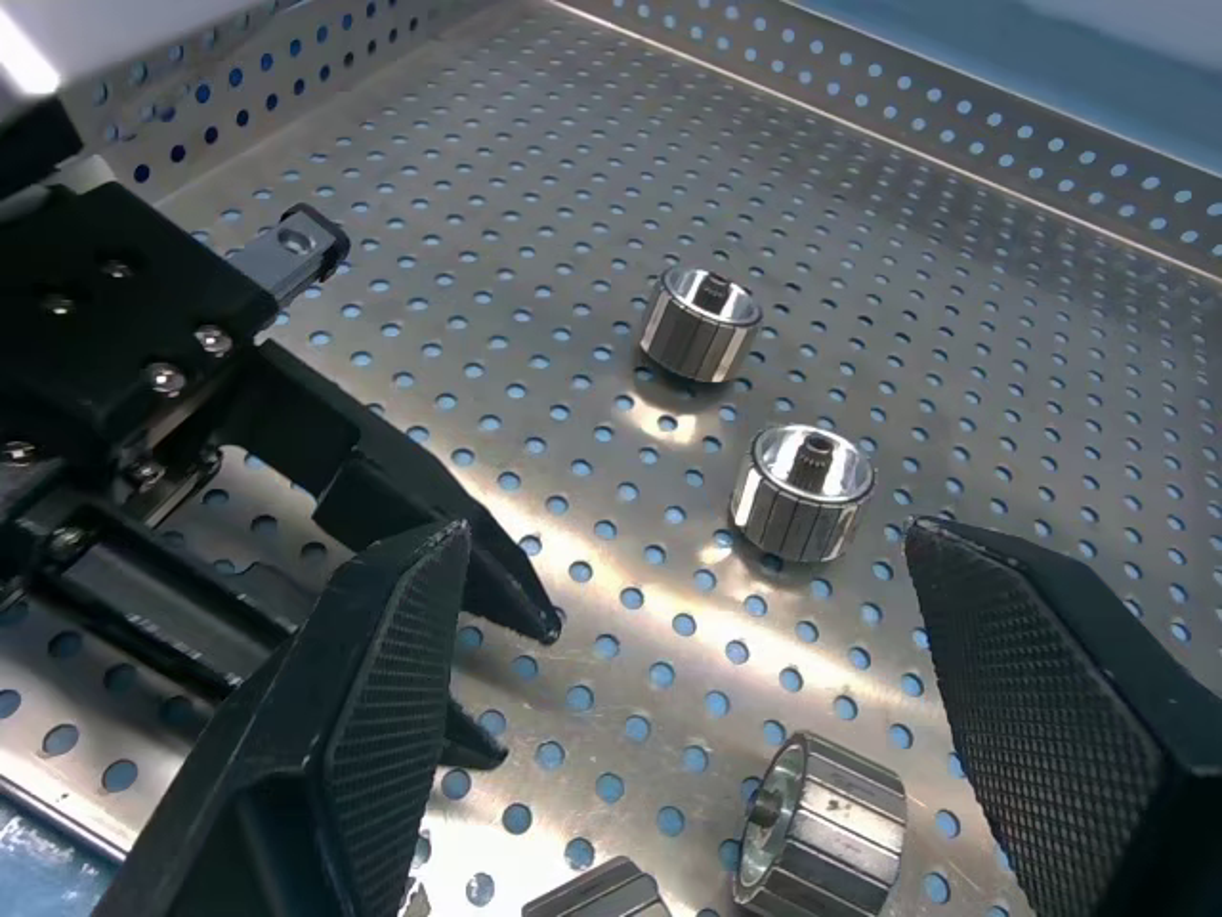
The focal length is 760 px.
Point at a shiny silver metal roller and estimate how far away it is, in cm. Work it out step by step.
Location: (701, 323)
Opposite edges: (652, 301), (747, 349)
Span in the image = √((747 - 652)² + (349 - 301)²) = 106 px
Actual span ≈ 3.5 cm
Depth = focal length · actual span / span in the image = 760 · 3.5 / 106 = 25.1 cm
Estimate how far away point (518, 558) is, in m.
0.169
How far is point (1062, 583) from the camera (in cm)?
7.6
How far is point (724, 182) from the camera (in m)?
0.351
